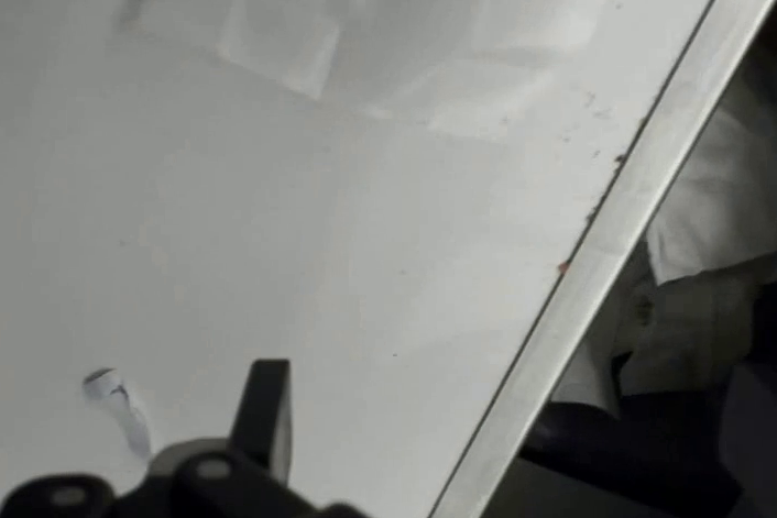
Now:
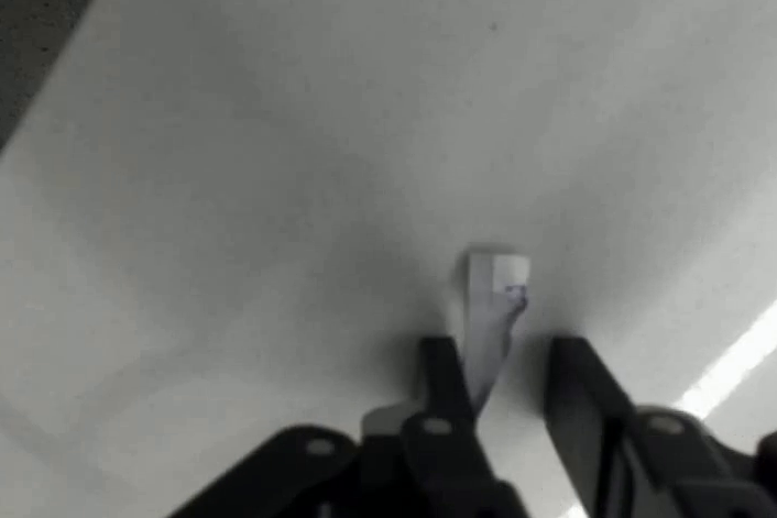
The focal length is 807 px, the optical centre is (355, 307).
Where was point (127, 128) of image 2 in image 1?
out of view
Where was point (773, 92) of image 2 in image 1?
[288, 238]
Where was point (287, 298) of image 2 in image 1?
[66, 410]
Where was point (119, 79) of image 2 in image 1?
out of view
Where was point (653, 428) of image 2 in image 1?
on the gripper
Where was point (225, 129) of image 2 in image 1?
out of view
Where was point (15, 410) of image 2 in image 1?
out of view
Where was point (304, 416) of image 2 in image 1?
[101, 471]
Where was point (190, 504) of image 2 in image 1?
on the gripper
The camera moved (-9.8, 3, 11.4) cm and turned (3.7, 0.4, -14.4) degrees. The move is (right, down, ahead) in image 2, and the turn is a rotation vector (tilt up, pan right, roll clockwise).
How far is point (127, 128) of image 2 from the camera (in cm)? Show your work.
Match in image 1: out of view, so can't triangulate
Depth by eye ≈ 16.0 cm
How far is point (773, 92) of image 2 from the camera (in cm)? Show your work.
Match in image 1: (288, 238)
Lens distortion: small
With the camera's turn undone = (288, 238) rotated by (-3.7, -0.4, 14.4) degrees = (295, 275)
Disparity in x = 295 - 773 = -478 px
Pixels from centre = 295 - 355 = -60 px
Depth = (focal length * move right - pixels from centre * move ahead) / disparity = (807 * (-9.8) - (-60) * 11.4) / (-478) = (-7908.6 - (-684)) / (-478) = -7224.6 / (-478) = 15.1 cm
